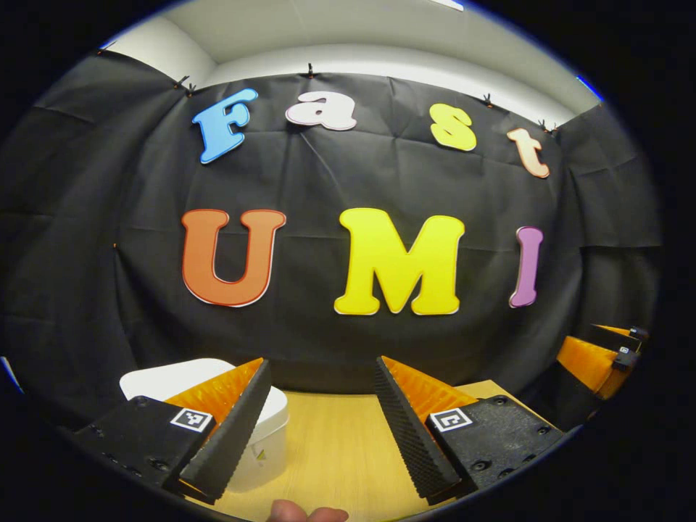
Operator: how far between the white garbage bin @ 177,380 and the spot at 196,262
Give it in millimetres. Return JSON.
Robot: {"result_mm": 393}
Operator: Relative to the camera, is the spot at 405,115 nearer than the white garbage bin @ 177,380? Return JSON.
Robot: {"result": false}
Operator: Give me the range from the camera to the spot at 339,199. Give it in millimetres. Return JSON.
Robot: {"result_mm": 567}
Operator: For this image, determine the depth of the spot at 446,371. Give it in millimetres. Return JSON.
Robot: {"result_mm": 566}
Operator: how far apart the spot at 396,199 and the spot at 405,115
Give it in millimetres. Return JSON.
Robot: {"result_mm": 371}
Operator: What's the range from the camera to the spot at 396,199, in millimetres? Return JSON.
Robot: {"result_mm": 580}
